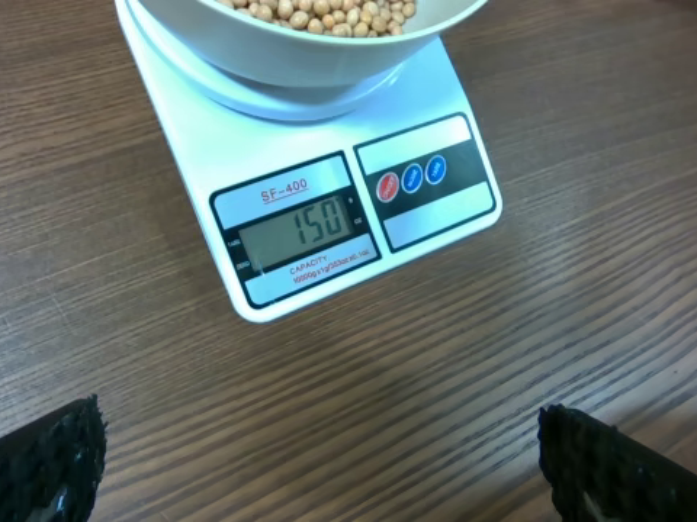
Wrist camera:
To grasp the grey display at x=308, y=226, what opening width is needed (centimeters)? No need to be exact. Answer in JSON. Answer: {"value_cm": 2}
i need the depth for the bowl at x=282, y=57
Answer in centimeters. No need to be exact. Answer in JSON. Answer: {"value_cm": 15}
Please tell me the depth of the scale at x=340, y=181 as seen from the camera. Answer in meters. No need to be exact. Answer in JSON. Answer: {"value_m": 0.22}
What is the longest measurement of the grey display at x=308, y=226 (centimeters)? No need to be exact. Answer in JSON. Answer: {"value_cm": 5}
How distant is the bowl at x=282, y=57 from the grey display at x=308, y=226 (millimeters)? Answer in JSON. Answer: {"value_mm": 83}
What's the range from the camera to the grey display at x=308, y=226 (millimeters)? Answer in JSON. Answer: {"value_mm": 219}
